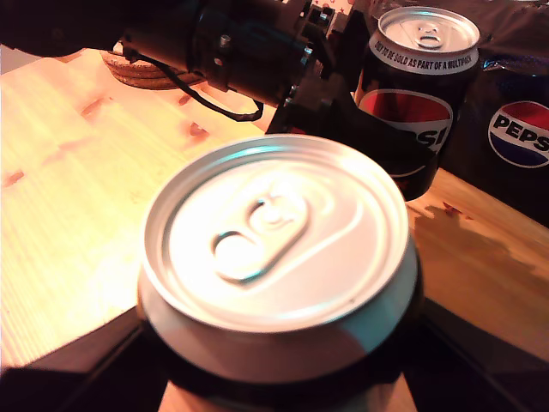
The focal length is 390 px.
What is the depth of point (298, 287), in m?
0.067
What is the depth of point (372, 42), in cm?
21.7
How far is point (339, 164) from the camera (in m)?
0.087
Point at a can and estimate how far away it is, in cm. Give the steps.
Location: (422, 53)
Edges: (367, 50), (465, 91)
Size in the image = sqrt((465 - 367)^2 + (91 - 50)^2) = 106 px
Real size: about 5.8 cm
Distance = focal length * real size / size in the image = 390 * 5.8 / 106 = 21.3 cm
